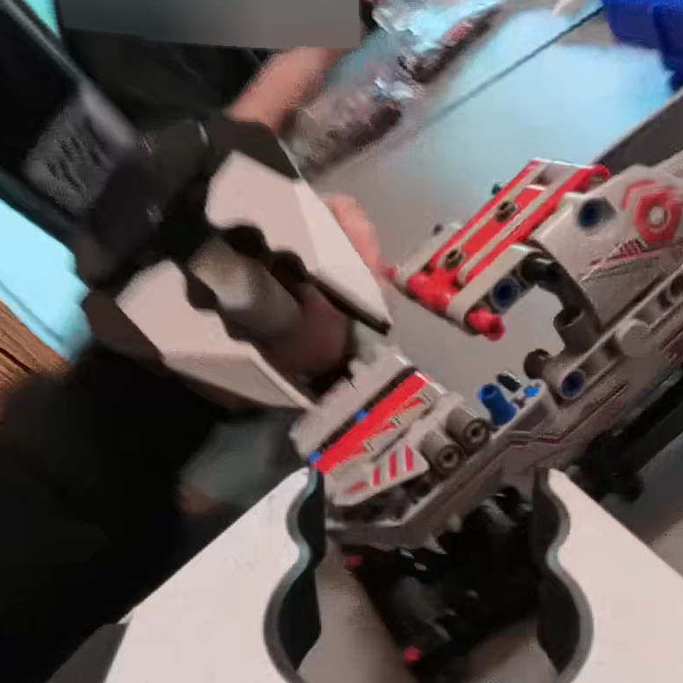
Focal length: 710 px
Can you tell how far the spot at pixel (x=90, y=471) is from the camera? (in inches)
Roughly 14.1 inches
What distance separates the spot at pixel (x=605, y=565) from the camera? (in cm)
Roughly 9.4 centimetres
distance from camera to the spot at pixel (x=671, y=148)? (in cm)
Roughly 19.2 centimetres
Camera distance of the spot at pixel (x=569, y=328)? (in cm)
Roughly 15.7 centimetres
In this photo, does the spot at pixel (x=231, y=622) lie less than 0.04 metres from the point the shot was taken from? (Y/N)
N
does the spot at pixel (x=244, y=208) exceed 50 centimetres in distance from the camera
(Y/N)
N
